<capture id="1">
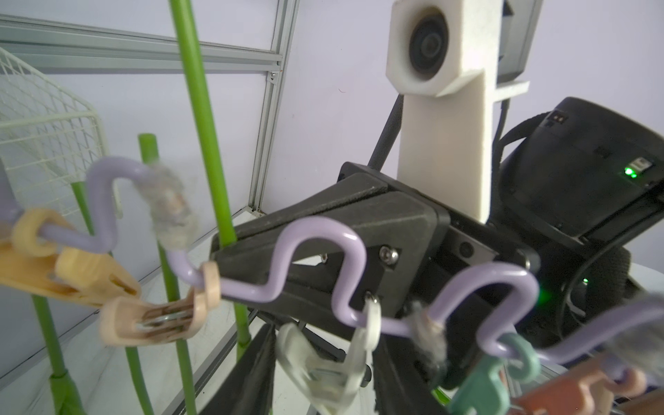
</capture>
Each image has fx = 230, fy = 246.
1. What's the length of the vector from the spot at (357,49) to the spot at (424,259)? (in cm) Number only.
49.5
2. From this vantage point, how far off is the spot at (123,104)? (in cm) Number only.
31.1
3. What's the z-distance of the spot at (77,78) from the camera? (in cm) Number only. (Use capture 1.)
25.7
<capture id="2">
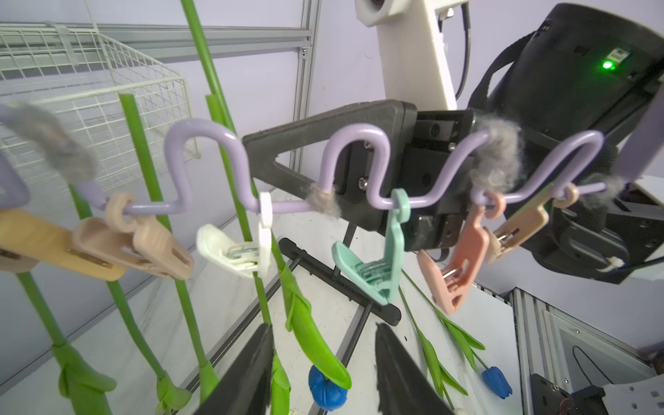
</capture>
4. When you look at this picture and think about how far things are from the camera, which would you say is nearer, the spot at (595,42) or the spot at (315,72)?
spot at (595,42)
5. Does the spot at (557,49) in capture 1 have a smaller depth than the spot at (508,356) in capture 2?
Yes
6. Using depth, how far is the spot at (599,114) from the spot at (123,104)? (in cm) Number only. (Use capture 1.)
45.7
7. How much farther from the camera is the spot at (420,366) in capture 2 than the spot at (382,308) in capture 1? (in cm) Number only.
34.7
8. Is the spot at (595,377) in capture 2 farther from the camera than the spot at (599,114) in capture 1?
Yes
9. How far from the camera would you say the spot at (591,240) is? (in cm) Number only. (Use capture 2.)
14.7
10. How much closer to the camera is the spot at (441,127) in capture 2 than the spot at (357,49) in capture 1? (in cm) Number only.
36.0
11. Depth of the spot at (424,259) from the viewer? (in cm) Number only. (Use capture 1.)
9.6
